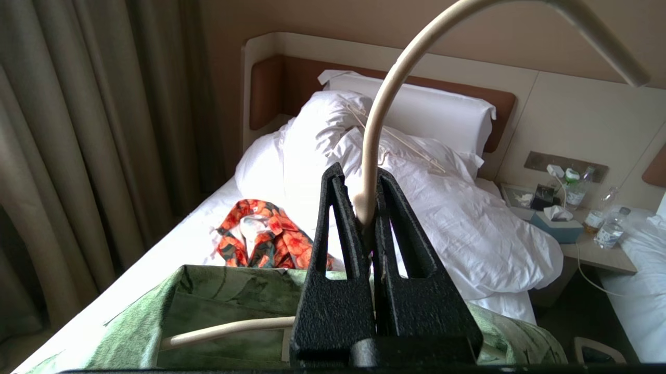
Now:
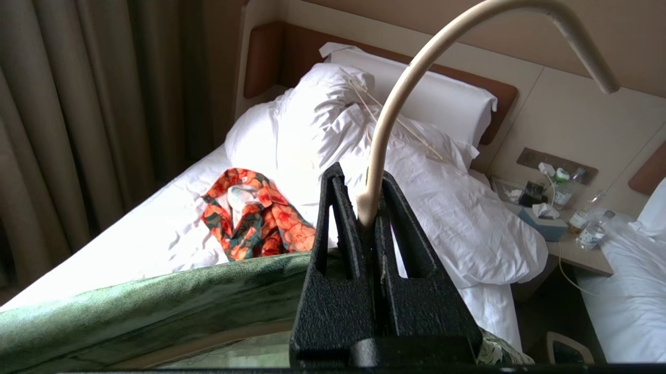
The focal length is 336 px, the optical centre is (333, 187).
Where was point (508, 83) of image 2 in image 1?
[505, 91]
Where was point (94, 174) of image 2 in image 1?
[115, 215]
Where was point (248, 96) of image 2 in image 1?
[254, 128]
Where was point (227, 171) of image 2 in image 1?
[238, 203]
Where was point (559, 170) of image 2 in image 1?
[568, 171]
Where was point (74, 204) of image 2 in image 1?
[99, 246]
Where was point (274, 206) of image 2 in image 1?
[285, 233]
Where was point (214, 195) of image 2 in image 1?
[228, 226]
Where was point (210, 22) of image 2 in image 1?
[214, 62]
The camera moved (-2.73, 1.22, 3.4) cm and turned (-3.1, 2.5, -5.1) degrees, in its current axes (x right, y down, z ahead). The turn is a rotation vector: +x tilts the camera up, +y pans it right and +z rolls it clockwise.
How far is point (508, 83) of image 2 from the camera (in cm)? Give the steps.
Match in image 1: (505, 91)
Lens distortion: small
With the camera's turn undone = (505, 91) rotated by (3.1, -2.5, 5.1) degrees = (498, 88)
Parallax in x = 498 - 508 = -10 px
Pixels from centre = 498 - 333 = 165 px
Depth = (focal length · move right - pixels from centre · move ahead) / parallax = (336 · (-2.73) - 165 · 3.4) / (-10) = (-917.28 - 561) / (-10) = -1478.28 / (-10) = 147.8 cm
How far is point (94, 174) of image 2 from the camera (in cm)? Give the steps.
Match in image 1: (115, 215)
Lens distortion: small
With the camera's turn undone = (115, 215) rotated by (3.1, -2.5, 5.1) degrees = (93, 177)
Parallax in y = 177 - 174 = 3 px, too small to triangulate
Estimated depth ≈ 149.2 cm
